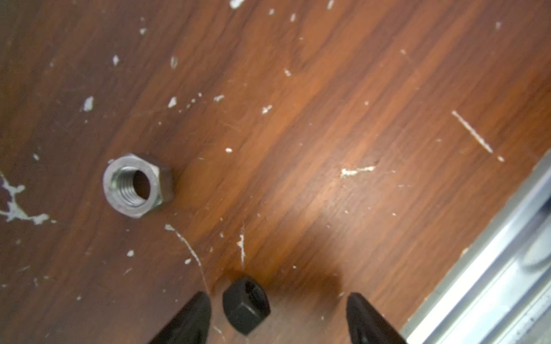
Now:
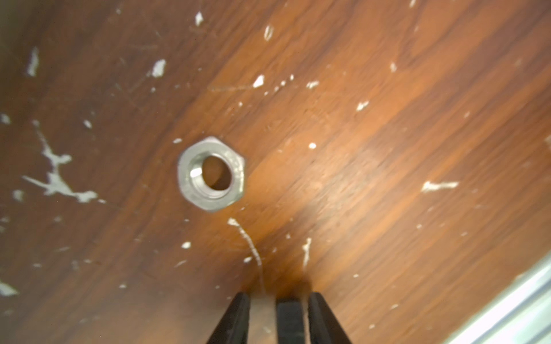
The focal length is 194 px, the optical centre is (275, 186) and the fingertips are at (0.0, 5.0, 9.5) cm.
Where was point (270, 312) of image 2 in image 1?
[218, 311]
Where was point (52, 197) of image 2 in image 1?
[12, 222]
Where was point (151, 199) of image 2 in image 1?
[94, 215]
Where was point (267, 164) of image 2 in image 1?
[191, 171]
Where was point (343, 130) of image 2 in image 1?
[254, 133]
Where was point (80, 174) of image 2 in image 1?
[33, 200]
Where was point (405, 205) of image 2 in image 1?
[327, 193]
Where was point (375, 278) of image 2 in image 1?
[314, 267]
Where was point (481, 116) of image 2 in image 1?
[381, 102]
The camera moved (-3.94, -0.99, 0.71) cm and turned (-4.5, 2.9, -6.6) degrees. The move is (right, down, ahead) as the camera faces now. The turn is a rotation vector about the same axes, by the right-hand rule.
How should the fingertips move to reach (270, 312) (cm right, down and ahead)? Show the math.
Match in image 1: (218, 311)
Lens distortion: small
Without the rotation = (218, 311) rotated by (4.5, -2.9, 6.6) degrees = (197, 285)
Disparity in x = 197 - 270 = -73 px
Pixels from centre = 197 - 275 = -78 px
Depth = (focal length * move right - pixels from centre * move ahead) / disparity = (194 * (-3.94) - (-78) * 0.71) / (-73) = (-764.36 - (-55.38)) / (-73) = -708.98 / (-73) = 9.7 cm
Right of the camera ~ -0.3 cm
Down from the camera ~ 5.9 cm
Offset = (right, down, depth) - fingertips = (-0.3, 5.9, 9.7) - (0.0, 5.0, 9.5) = (-0.3, 0.9, 0.2) cm
Between the fingers? yes
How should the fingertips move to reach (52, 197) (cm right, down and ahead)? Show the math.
Match in image 1: (12, 222)
Lens distortion: small
Without the rotation = (12, 222) rotated by (4.5, -2.9, 6.6) degrees = (-18, 176)
Disparity in x = -18 - 52 = -70 px
Pixels from centre = -18 - 275 = -293 px
Depth = (focal length * move right - pixels from centre * move ahead) / disparity = (194 * (-3.94) - (-293) * 0.71) / (-70) = (-764.36 - (-208.03)) / (-70) = -556.33 / (-70) = 7.9 cm
Right of the camera = (x - centre x) * depth / focal length = (52 - 275) * 7.9 / 194 = -9.1 cm
Down from the camera = (y - centre y) * depth / focal length = (197 - 186) * 7.9 / 194 = 0.4 cm
Offset = (right, down, depth) - fingertips = (-9.1, 0.4, 7.9) - (0.0, 5.0, 9.5) = (-9.1, -4.6, -1.6) cm
Between the fingers? no
